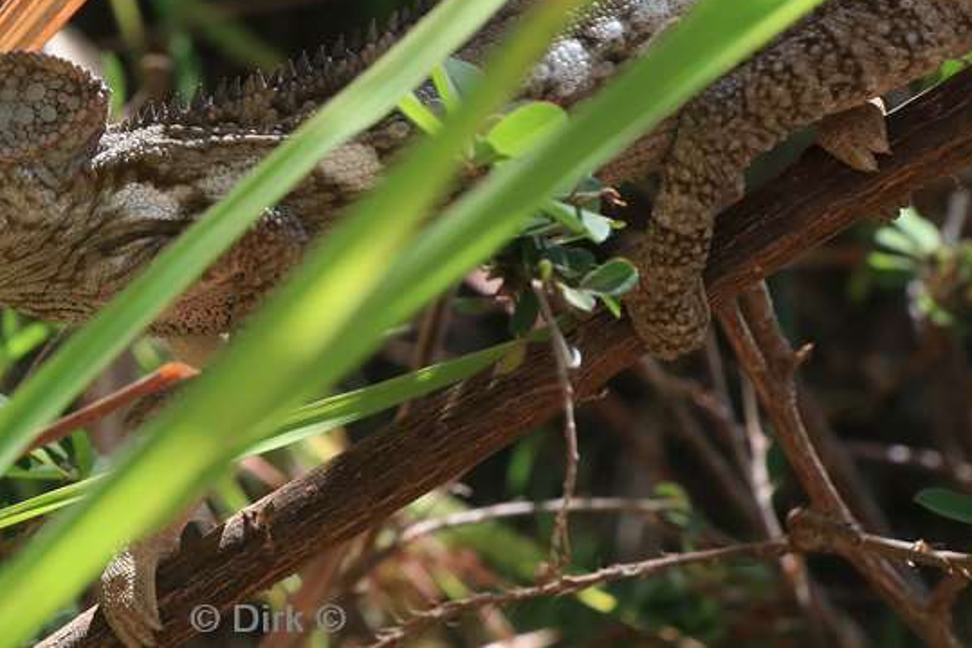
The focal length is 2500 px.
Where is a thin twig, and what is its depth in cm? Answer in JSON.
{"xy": [577, 585], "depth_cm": 39.1}
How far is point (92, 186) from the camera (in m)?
0.374
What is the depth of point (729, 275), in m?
0.363
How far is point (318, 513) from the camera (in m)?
0.360
